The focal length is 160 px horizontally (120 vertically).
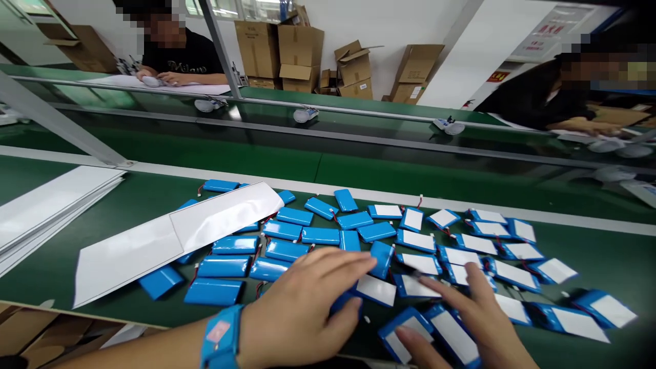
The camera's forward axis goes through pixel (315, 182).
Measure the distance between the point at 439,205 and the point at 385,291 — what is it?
27.2 cm

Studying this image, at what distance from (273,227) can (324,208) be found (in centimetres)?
10.9

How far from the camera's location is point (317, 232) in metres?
0.294

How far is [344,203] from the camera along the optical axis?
13.62 inches

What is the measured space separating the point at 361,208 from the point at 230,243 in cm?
26.4

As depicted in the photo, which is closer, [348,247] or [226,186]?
[348,247]

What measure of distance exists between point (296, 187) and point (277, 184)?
0.044m

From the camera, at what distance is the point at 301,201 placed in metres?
0.354

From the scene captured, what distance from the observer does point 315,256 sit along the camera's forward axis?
0.204 m

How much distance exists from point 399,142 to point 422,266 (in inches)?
21.33

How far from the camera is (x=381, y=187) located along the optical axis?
0.585m

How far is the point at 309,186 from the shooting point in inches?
14.81

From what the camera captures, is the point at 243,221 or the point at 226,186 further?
the point at 226,186

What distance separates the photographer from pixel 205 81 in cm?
92.8

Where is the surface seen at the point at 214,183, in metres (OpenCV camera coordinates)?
(-0.227, 0.003, 0.359)

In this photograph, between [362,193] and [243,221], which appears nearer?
[243,221]

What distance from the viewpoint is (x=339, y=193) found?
1.212 ft

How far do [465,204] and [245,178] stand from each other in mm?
525

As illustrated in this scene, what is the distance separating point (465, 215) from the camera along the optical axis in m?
0.368

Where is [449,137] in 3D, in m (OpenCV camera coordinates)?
(0.623, -0.280, 0.733)

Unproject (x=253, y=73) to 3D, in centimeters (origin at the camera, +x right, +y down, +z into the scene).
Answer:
(-69.5, -167.2, 182.6)
